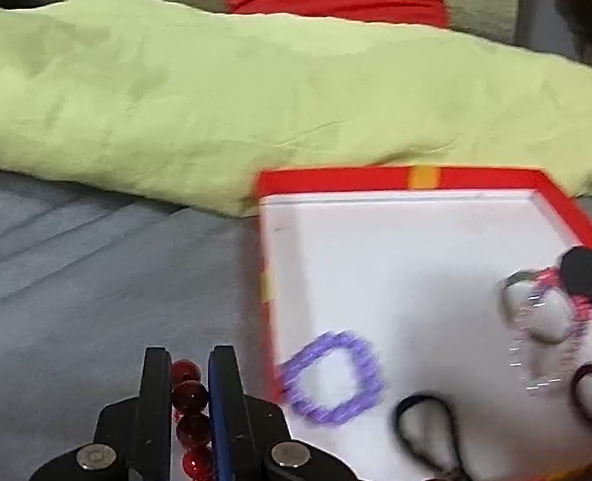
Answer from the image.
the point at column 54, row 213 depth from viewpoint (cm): 37
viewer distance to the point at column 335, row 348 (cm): 28
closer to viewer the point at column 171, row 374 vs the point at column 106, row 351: point at column 171, row 374
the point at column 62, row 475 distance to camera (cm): 7
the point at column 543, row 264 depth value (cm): 34
